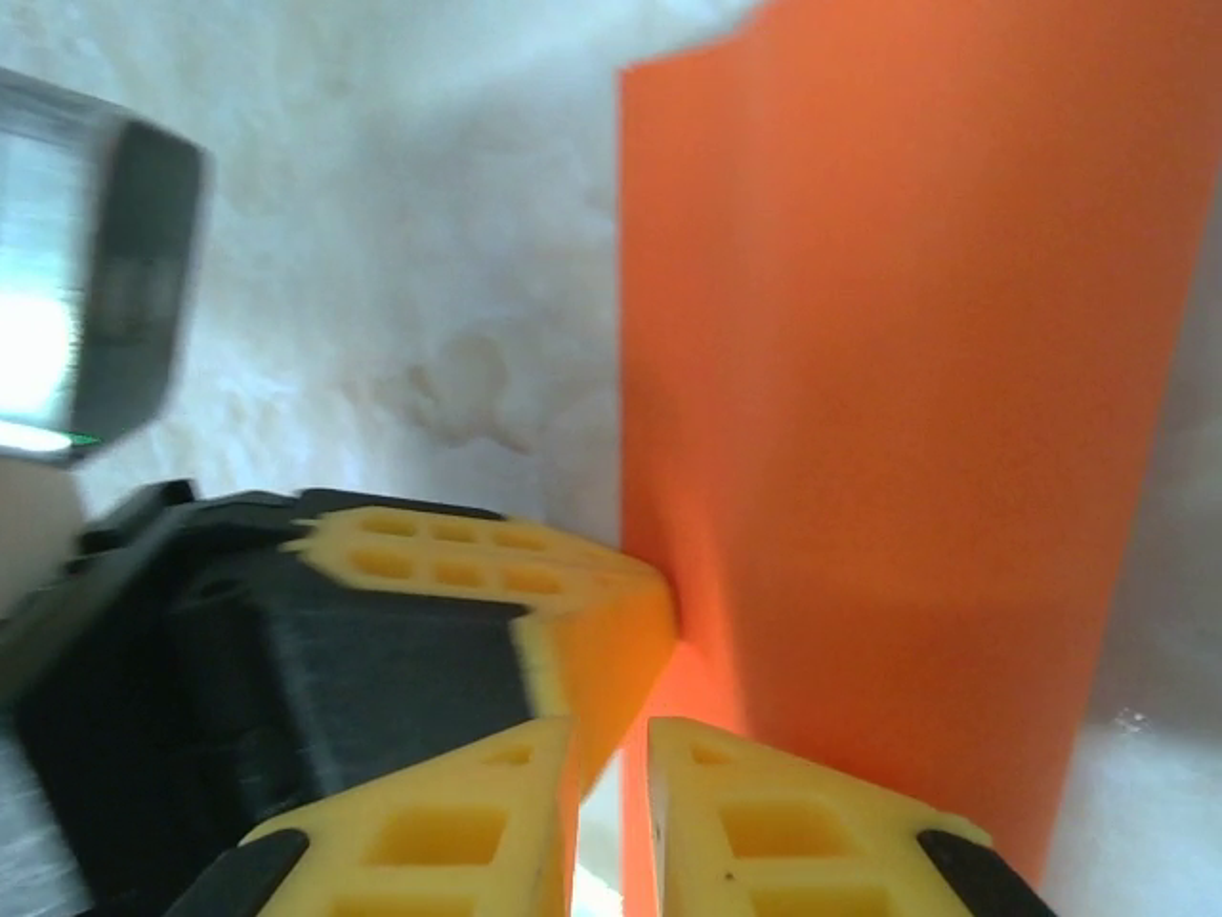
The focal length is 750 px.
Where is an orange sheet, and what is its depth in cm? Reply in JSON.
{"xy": [913, 220], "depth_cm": 9.0}
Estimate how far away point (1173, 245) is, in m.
0.075
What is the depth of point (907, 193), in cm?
9.0
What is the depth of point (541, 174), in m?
0.137
